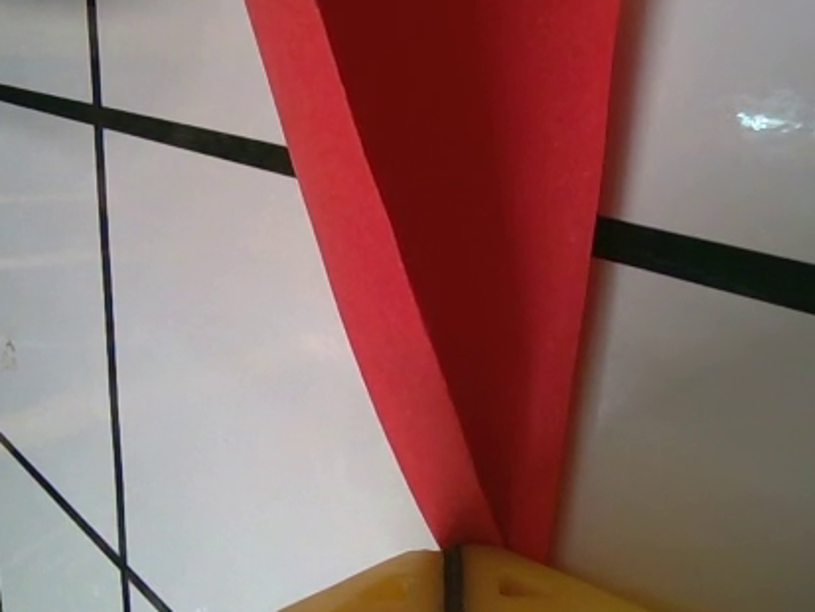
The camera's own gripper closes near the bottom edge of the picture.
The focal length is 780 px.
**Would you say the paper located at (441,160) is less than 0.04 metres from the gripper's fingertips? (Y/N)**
N

